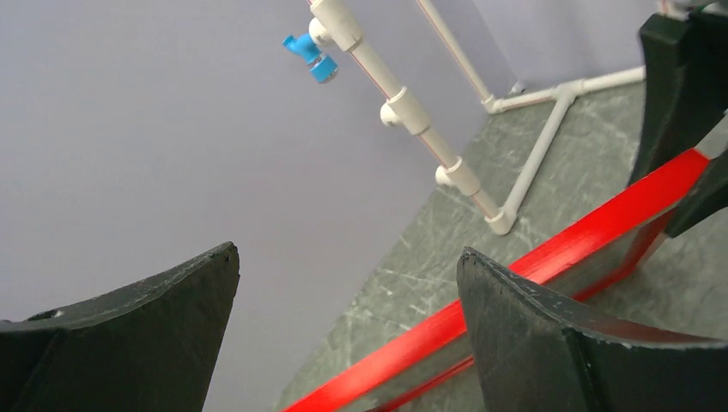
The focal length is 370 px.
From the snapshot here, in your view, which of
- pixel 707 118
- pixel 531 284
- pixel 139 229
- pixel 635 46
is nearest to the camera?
pixel 531 284

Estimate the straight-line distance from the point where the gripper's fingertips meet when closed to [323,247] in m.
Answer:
0.63

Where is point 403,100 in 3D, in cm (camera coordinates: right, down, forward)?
(5.4, -14.3, 49.3)

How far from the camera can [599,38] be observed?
74.3 centimetres

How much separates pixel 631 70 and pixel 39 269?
1047 mm

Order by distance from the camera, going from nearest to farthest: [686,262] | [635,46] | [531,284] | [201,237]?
[531,284], [686,262], [201,237], [635,46]

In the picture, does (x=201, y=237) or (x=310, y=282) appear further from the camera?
(x=310, y=282)

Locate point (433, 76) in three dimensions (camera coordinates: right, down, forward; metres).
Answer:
(0.162, -0.300, 0.844)

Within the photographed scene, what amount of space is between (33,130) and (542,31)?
94.9 centimetres

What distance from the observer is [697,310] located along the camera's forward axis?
41.0cm

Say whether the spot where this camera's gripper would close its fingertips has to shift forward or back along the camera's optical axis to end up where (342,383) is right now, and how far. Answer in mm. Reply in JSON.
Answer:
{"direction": "forward", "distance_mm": 87}

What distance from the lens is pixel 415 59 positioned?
814mm

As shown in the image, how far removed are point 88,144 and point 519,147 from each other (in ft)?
2.57

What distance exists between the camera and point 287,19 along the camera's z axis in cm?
66.2

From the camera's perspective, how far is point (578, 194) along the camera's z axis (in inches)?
24.19

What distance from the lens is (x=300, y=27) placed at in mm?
675

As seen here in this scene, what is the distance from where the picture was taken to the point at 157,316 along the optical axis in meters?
0.09

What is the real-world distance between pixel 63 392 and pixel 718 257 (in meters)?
0.59

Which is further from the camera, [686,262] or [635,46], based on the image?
[635,46]

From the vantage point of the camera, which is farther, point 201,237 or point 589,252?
point 201,237

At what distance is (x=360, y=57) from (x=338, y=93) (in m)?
0.28

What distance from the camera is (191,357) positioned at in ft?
0.35

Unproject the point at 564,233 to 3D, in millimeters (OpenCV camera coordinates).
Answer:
(124, 16, 227)

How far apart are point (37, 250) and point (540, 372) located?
0.69 m

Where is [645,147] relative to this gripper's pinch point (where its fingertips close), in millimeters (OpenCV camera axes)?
(173, -54, 68)

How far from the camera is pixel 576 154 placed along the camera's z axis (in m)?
0.67

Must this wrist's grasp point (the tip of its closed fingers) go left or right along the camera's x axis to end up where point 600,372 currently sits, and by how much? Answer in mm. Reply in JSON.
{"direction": "right", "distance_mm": 45}
